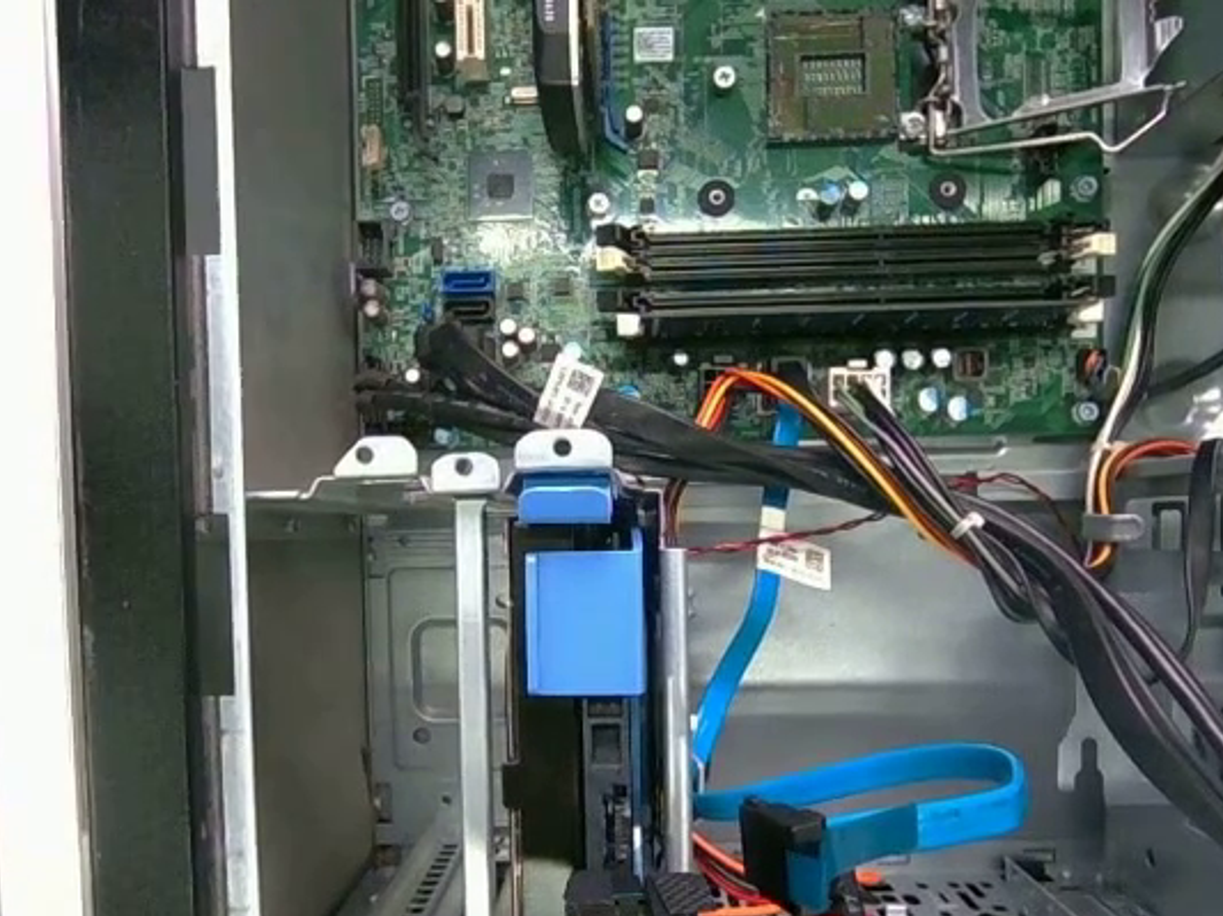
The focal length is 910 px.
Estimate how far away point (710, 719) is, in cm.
25.4
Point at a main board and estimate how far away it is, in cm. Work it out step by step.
Pixel: (749, 177)
Edges: (361, 206), (1102, 222)
Span in the image = √((1102 - 361)² + (222 - 206)²) = 741 px
Actual span ≈ 24.0 cm
Depth = focal length × actual span / span in the image = 910 × 24.0 / 741 = 29.5 cm
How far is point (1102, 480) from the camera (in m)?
0.278
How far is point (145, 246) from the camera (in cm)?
15.1
